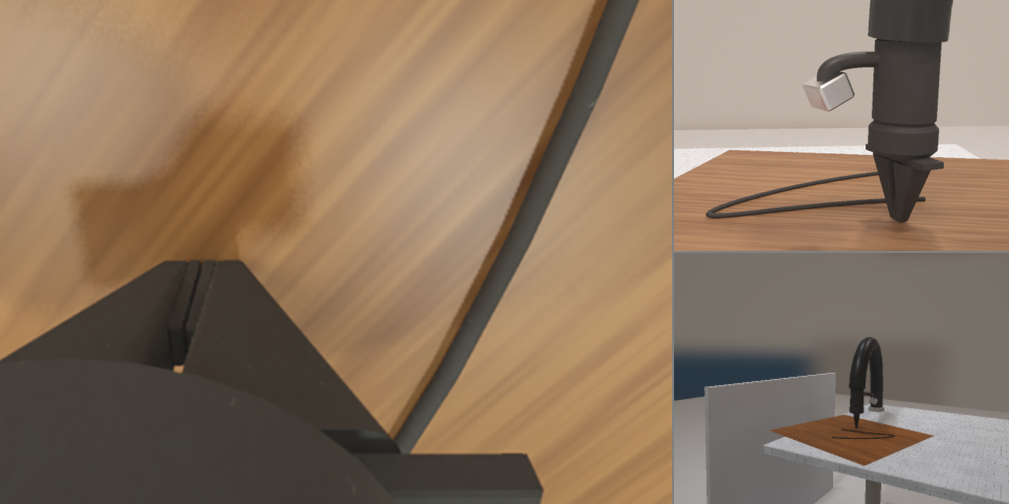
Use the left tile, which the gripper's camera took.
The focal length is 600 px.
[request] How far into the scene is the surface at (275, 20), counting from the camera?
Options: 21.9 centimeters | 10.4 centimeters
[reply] 10.4 centimeters
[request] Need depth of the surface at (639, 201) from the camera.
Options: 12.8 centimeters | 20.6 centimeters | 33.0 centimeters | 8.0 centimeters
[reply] 12.8 centimeters
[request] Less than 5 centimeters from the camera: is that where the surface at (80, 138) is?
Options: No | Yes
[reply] No
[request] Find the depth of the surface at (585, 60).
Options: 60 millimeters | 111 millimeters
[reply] 111 millimeters
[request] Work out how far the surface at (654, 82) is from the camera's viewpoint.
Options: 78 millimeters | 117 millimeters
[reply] 117 millimeters
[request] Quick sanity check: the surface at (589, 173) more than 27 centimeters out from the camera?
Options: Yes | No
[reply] No
